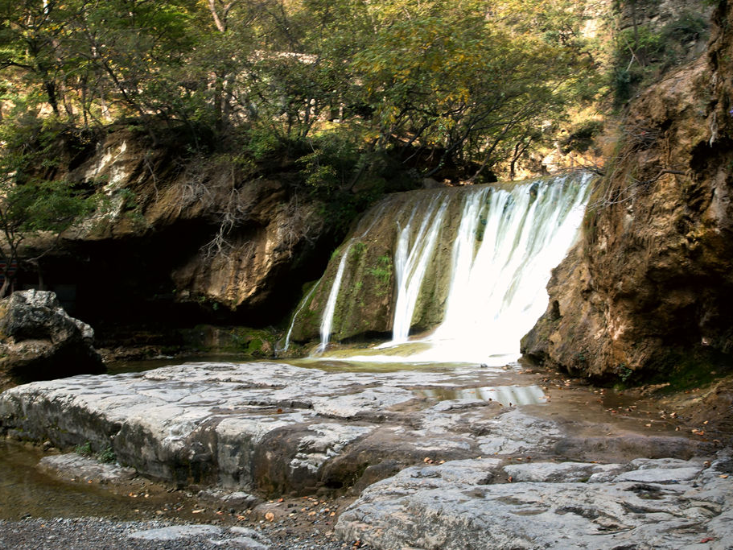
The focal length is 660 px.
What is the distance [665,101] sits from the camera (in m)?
6.64

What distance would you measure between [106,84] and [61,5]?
2.48 metres

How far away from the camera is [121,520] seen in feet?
16.6

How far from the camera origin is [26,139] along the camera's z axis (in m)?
17.5

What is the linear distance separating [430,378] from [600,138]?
18.1 feet

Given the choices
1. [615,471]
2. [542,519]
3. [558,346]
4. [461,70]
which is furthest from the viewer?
[461,70]

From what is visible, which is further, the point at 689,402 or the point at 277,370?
the point at 277,370

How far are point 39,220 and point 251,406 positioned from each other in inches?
461

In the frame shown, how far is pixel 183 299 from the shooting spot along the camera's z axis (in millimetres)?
18036

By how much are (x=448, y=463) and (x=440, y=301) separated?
9256 millimetres

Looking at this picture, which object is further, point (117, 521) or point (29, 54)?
point (29, 54)

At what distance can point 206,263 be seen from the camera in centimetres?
1771

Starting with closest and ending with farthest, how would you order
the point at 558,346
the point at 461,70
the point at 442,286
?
the point at 558,346 < the point at 442,286 < the point at 461,70

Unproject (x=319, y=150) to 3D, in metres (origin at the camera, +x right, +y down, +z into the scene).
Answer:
(-1.21, -3.21, 16.95)

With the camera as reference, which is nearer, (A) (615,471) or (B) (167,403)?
(A) (615,471)

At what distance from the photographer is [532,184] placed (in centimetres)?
1448

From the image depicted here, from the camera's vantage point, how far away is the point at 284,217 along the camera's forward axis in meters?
17.1

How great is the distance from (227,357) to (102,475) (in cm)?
984

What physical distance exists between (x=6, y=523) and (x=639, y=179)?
6.66m

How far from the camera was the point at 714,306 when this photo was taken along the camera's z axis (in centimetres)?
632

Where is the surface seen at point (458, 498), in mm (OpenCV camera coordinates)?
(547, 1335, 3929)

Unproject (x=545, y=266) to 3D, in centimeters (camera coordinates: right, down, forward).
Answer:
(342, -15, 1258)

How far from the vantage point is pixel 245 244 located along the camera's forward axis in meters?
17.5
